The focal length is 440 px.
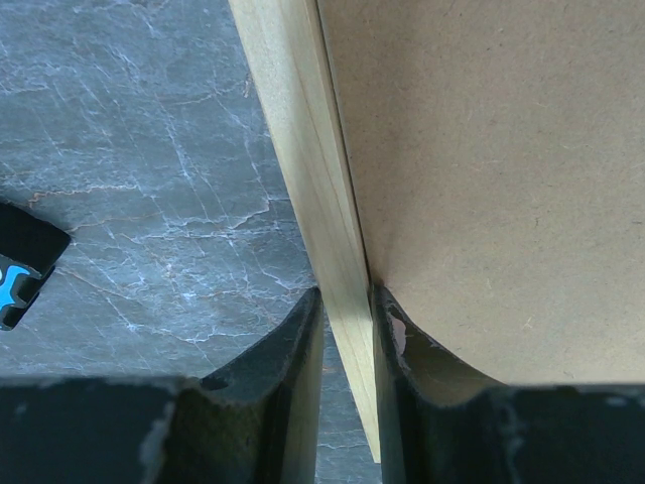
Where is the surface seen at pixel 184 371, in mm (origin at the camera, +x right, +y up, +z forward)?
(-66, -63, 215)

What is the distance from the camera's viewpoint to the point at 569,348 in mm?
167

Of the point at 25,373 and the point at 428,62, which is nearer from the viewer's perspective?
the point at 428,62

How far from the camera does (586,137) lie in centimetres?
10.9

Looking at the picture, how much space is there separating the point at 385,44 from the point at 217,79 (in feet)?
0.142

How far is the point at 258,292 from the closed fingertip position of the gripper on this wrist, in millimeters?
38

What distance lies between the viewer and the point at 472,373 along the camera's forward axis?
7.7 centimetres

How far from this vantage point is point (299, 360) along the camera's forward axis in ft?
0.282

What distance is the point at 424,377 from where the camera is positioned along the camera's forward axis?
0.074m

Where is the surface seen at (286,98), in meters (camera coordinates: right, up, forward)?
(-0.008, 0.034, 0.104)

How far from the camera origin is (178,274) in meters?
0.166

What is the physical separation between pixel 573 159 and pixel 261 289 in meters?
0.113

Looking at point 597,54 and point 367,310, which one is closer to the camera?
point 597,54

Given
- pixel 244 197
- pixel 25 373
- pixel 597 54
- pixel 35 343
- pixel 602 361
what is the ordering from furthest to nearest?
pixel 25 373, pixel 35 343, pixel 602 361, pixel 244 197, pixel 597 54

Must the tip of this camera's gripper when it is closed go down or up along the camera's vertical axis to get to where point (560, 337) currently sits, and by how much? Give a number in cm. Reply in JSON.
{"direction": "down", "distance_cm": 1.8}

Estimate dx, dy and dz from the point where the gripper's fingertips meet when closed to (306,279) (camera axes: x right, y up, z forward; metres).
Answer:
(-0.014, 0.005, 0.011)

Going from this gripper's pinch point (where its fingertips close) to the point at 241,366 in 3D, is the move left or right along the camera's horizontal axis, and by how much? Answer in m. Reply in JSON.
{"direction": "left", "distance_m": 0.024}

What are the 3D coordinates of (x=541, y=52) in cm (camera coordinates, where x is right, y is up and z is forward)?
(5.1, 4.4, 9.7)

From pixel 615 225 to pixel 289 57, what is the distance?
10.7 cm

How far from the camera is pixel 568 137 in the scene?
11.0 cm

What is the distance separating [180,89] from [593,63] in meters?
0.101

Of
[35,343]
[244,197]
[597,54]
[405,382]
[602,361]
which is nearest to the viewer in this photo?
[405,382]

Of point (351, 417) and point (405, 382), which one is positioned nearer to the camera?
point (405, 382)

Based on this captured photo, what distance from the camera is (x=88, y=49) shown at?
0.112 metres

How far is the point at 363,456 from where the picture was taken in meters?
0.262

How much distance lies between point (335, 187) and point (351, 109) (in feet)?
0.069
